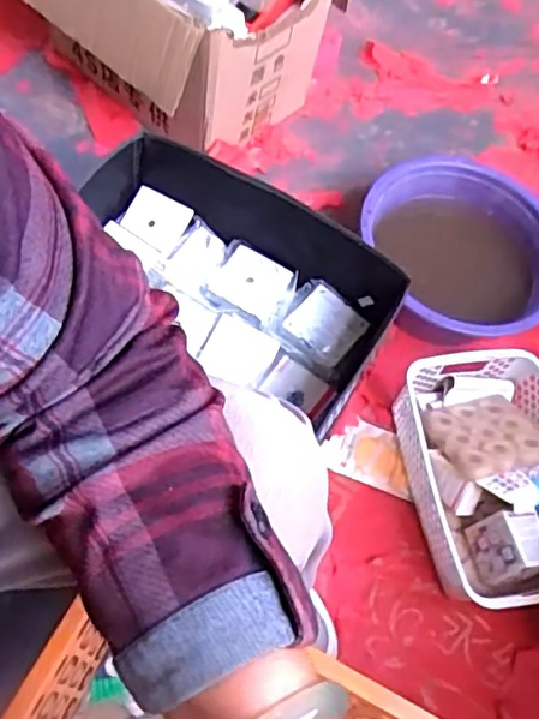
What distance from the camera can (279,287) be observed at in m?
0.938

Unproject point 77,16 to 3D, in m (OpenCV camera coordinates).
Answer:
(-0.284, -0.508, 0.982)

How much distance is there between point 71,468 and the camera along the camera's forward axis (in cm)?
30.1

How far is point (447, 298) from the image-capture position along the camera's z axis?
3.614 ft

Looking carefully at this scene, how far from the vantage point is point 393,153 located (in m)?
1.221

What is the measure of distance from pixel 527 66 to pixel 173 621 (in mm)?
1365

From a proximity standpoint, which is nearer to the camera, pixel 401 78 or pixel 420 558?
pixel 420 558

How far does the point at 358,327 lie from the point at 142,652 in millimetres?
673

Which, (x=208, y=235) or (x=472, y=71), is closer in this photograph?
(x=208, y=235)

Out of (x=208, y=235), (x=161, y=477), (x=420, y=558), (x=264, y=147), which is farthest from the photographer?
(x=264, y=147)

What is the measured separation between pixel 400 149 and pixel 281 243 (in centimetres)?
45.4

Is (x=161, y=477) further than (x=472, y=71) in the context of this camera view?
No

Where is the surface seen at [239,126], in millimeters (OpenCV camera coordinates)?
(-49, -372, 1079)

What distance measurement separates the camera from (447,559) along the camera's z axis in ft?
2.636

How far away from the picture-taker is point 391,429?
934 mm

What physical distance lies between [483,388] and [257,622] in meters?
0.718

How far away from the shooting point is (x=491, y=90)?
4.301 feet

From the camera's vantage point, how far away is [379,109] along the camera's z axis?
1251 millimetres

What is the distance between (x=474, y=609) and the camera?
822 mm

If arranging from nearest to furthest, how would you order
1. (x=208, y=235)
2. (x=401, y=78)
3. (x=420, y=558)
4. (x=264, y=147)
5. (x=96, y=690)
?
(x=96, y=690) → (x=420, y=558) → (x=208, y=235) → (x=264, y=147) → (x=401, y=78)

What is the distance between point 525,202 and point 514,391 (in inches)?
11.35

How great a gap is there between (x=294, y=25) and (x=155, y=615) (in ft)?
3.077

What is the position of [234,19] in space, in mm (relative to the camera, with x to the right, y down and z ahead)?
(-49, -469, 930)
